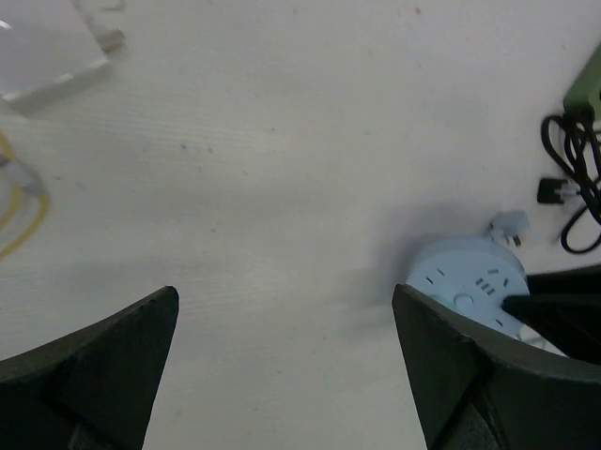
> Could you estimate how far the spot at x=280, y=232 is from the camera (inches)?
11.7 in.
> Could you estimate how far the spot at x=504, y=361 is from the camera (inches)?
2.8 in.
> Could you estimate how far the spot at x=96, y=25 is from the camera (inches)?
8.6 in.
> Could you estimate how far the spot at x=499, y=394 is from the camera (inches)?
2.8 in.
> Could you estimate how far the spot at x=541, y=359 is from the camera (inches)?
2.9 in.
